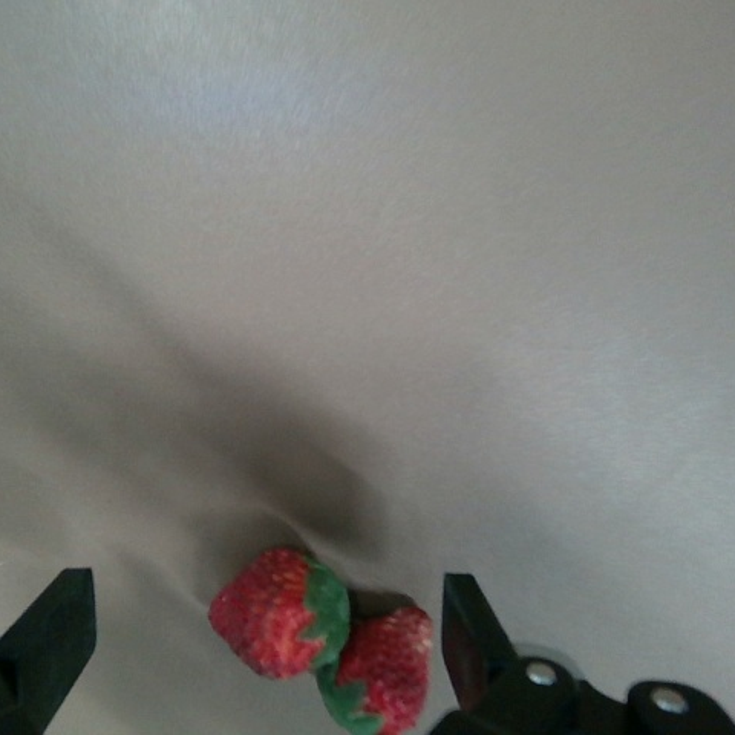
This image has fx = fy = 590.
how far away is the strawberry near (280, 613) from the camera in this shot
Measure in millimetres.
Estimated at 148 mm.
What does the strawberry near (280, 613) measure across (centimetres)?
Something like 3 cm.
